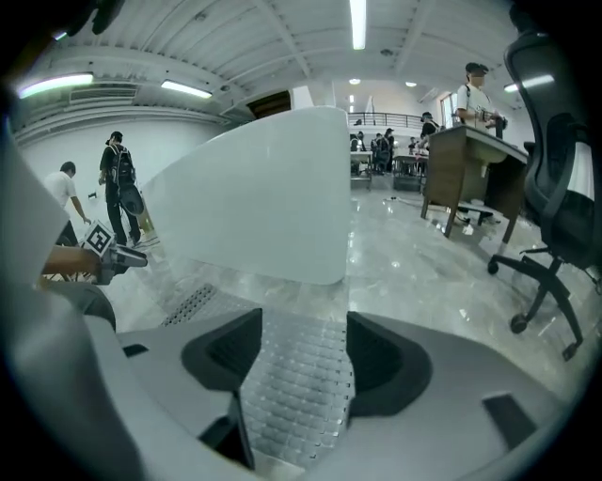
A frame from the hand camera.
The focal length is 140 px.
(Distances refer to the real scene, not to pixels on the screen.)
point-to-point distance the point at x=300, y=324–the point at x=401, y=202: 207.5 cm
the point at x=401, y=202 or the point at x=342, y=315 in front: the point at x=342, y=315
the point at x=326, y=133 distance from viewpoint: 30.0 cm
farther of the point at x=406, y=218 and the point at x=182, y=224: the point at x=406, y=218
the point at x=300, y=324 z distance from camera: 39.0 cm
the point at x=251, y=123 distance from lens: 32.8 cm
